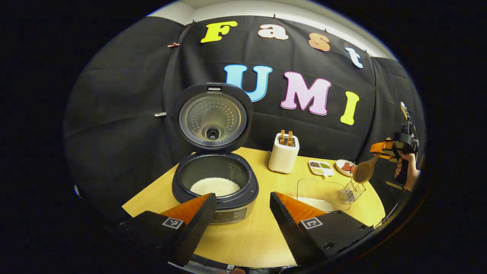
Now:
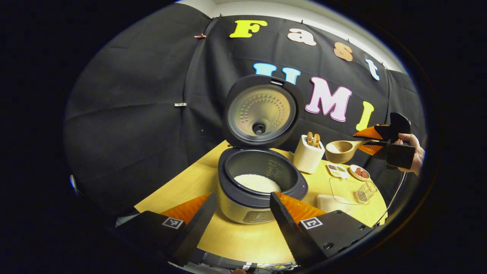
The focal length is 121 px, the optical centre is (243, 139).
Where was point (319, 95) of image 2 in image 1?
[294, 90]
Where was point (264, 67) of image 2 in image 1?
[235, 69]
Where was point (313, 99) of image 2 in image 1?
[288, 94]
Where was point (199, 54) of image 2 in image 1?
[173, 63]
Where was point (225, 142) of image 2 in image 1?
hidden
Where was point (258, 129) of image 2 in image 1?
[211, 135]
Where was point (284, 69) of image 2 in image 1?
[254, 68]
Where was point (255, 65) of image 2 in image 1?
[225, 68]
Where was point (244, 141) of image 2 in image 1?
[202, 147]
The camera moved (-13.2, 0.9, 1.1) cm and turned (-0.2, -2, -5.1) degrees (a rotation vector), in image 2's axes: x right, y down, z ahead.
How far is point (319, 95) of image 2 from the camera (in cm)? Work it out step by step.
Match in image 1: (294, 90)
Lens distortion: too large to triangulate
Depth ≈ 67.4 cm
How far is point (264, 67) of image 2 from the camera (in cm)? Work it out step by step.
Match in image 1: (235, 69)
Lens distortion: too large to triangulate
Depth ≈ 70.1 cm
